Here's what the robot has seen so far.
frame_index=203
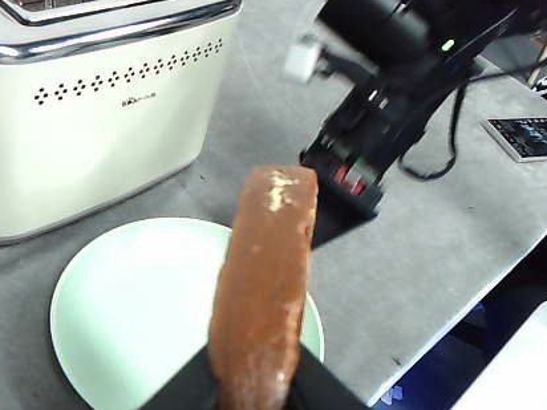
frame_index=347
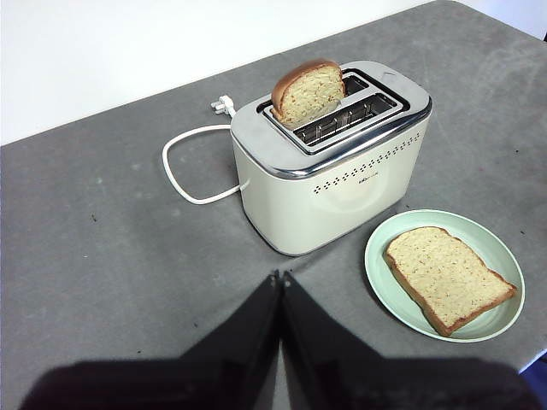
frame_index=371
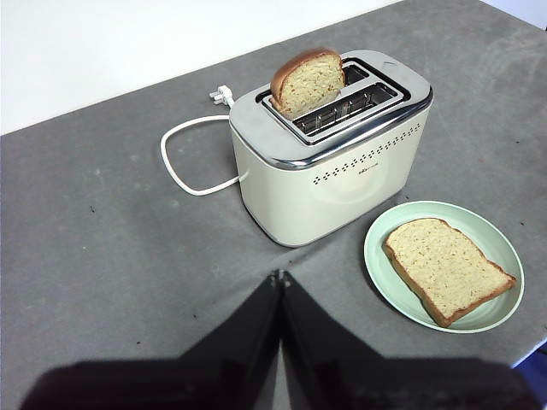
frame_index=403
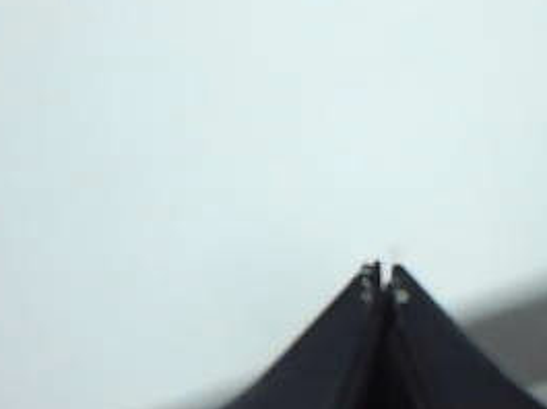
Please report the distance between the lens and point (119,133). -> ~82.3 centimetres
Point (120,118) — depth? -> ~81.9 centimetres
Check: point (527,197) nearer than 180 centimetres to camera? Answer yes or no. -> yes
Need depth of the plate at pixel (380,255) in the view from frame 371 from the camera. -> ~53.4 centimetres
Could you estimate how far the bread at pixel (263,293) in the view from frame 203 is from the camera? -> ~10.4 centimetres
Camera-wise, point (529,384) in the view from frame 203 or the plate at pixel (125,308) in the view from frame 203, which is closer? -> the plate at pixel (125,308) in the view from frame 203
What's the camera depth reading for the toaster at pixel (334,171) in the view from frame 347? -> ~43.8 centimetres
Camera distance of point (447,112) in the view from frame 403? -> ~85.9 centimetres
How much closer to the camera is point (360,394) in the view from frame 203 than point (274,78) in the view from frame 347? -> 40.5 centimetres
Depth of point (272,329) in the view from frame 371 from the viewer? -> ~10.9 centimetres
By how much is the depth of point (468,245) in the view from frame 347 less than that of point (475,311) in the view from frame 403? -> 36.8 centimetres
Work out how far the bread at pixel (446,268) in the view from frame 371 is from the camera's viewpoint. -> ~50.2 centimetres
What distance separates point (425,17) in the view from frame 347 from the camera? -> ~102.9 centimetres
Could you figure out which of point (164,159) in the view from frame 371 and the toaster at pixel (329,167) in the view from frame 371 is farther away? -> point (164,159) in the view from frame 371
